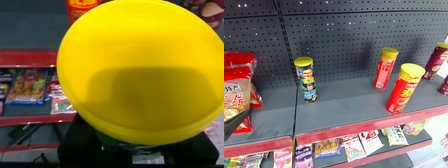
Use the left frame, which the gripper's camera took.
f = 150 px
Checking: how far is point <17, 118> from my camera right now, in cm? 69.5 cm
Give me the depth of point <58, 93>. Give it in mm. 726 mm
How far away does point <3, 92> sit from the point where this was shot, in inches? 28.7 in
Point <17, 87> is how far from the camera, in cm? 72.5 cm
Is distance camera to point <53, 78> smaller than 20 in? no
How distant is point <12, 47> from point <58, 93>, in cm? 39.4 cm
